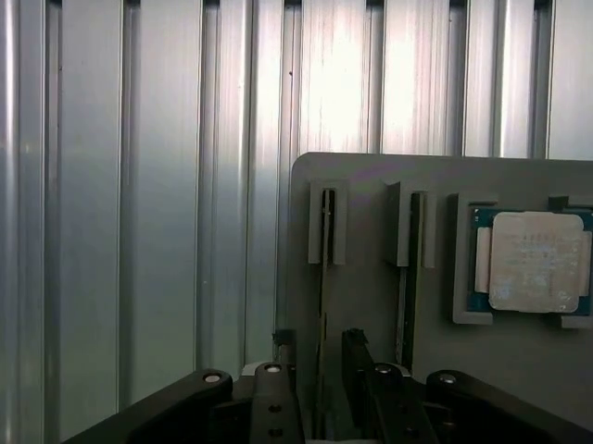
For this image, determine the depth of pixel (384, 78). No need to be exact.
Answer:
About 174 millimeters
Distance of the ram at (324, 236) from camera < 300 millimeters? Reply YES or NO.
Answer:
YES
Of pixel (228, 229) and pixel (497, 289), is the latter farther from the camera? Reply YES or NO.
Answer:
NO
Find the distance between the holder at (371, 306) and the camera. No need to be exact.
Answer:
About 170 millimeters
